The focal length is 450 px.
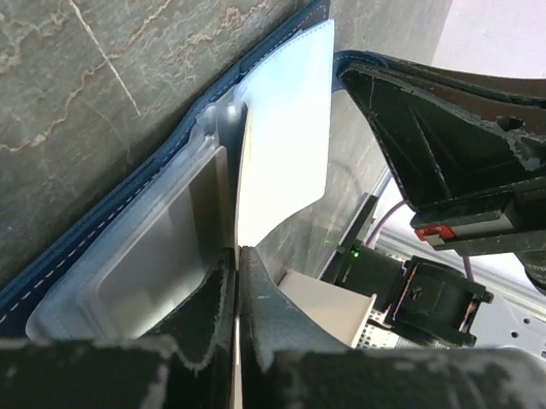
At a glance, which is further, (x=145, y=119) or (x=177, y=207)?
(x=177, y=207)

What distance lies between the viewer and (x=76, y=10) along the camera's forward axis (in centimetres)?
7.8

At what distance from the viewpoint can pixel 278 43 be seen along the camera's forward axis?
0.15 m

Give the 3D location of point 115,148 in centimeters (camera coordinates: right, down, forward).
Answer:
(-3.7, -1.3, 10.2)

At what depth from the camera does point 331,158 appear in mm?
303

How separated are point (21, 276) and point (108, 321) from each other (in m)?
0.03

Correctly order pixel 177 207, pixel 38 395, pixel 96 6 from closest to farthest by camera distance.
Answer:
pixel 38 395
pixel 96 6
pixel 177 207

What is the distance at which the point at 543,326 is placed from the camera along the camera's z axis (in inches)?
17.29

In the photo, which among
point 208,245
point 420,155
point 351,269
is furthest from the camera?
point 351,269

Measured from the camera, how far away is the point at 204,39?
116 millimetres

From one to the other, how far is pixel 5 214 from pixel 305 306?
23.1 cm

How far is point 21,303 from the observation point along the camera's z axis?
90 mm

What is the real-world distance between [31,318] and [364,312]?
227mm

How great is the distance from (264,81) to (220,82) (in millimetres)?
20

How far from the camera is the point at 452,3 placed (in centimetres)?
56.8

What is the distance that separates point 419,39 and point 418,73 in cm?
25.5

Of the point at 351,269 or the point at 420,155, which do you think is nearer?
the point at 420,155

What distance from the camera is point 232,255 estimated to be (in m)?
0.13

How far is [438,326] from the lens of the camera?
45.3 centimetres

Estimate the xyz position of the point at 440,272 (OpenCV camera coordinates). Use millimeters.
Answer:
(169, 69, 469)

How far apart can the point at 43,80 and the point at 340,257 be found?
445 millimetres

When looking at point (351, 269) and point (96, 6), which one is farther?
point (351, 269)

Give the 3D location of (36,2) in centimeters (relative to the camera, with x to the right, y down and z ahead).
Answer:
(-3.9, -3.3, 7.0)
